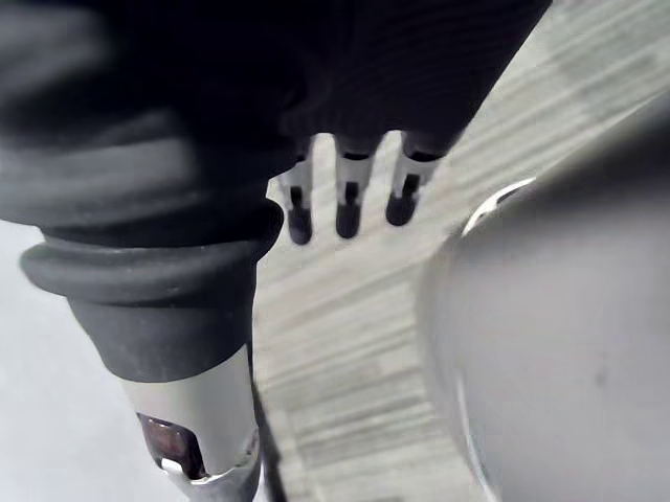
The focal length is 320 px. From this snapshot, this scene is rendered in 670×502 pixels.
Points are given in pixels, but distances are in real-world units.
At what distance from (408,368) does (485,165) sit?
1.221 feet

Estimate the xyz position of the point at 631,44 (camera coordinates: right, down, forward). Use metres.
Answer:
(0.463, -0.330, 0.468)

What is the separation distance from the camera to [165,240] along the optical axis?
0.060 meters

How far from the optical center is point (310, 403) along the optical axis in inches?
25.14

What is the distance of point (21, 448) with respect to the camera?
35.2 centimetres

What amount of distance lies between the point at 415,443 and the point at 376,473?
9.5cm

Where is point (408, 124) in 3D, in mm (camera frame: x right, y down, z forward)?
(21, -35, 81)

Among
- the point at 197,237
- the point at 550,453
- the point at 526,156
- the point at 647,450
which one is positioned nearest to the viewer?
the point at 197,237

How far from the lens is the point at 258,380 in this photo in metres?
0.690

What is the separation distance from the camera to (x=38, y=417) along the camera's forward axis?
0.378 meters

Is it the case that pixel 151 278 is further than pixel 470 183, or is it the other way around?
pixel 470 183

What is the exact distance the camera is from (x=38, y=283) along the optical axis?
0.071 metres

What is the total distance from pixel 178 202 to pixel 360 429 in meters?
0.636

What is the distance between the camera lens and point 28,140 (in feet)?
0.154

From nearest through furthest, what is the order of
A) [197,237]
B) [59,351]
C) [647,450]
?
1. [197,237]
2. [647,450]
3. [59,351]

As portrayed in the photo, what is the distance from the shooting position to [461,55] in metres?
0.062

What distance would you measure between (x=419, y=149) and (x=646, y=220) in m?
0.099

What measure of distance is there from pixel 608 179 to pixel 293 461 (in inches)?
27.29

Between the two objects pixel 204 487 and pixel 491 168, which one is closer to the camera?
pixel 204 487

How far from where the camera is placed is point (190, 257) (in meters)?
0.063

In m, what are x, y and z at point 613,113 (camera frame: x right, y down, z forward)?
(0.432, -0.224, 0.473)

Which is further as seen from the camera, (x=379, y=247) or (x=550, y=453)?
(x=379, y=247)

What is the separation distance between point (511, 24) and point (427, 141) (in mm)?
36
